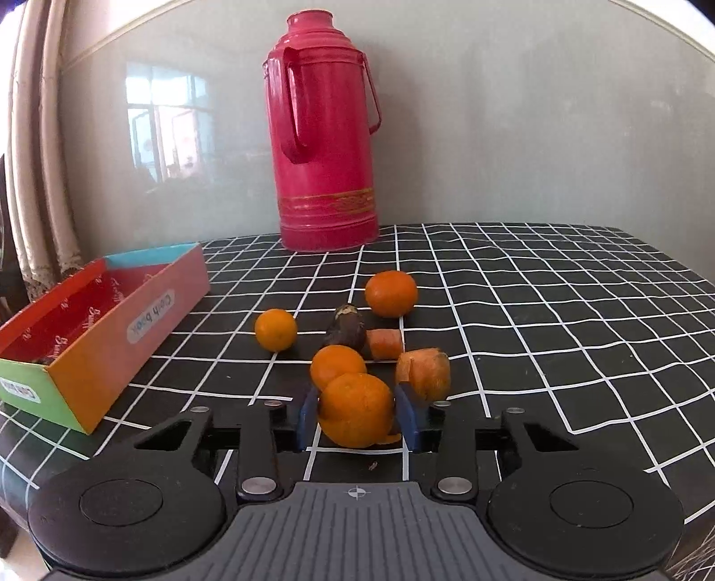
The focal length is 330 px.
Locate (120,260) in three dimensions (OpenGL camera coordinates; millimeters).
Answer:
(-298, 60, -344)

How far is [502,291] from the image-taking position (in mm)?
299

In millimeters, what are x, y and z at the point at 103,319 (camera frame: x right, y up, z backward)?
(-176, -8, -184)

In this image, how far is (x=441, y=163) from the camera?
0.51 metres

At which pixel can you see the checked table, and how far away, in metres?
[536,313], 0.256 metres

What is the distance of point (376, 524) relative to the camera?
4.7cm

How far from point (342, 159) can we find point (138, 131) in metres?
0.48

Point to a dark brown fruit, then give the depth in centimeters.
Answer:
[344,332], 20.6 centimeters

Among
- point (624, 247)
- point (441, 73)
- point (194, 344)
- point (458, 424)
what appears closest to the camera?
point (458, 424)

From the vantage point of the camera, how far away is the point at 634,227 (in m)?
0.51

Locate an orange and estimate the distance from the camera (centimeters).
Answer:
(355, 409), 13.6 centimeters

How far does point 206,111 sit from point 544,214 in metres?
0.65

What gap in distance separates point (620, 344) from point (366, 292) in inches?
8.38

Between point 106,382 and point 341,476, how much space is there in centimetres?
17.7

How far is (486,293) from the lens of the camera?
297 millimetres

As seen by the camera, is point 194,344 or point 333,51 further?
point 333,51

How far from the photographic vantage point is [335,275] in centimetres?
36.2

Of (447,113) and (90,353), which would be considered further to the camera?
(447,113)

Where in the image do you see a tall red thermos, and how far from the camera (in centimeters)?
[324,157], 39.3 centimeters

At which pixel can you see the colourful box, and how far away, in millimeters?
(112, 331), 193 millimeters

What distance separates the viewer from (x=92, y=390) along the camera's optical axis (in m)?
0.17

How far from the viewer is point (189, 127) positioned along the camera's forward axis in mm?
508
